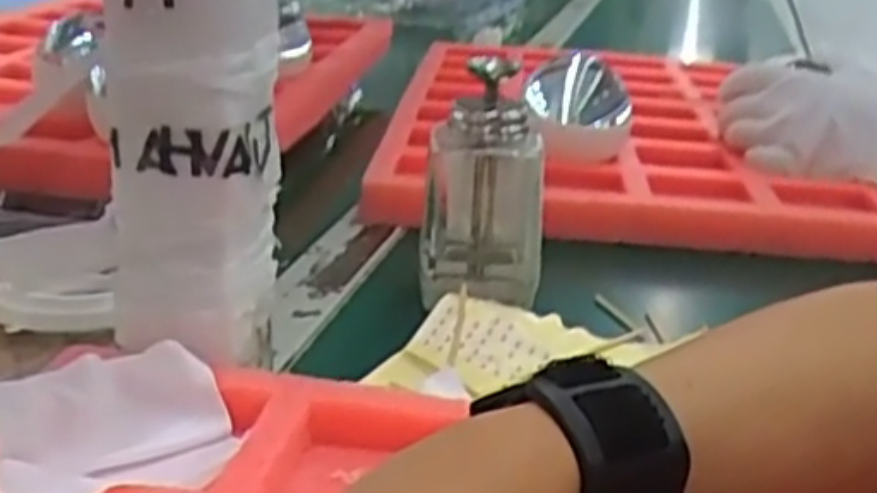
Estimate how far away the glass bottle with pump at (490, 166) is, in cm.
51.7
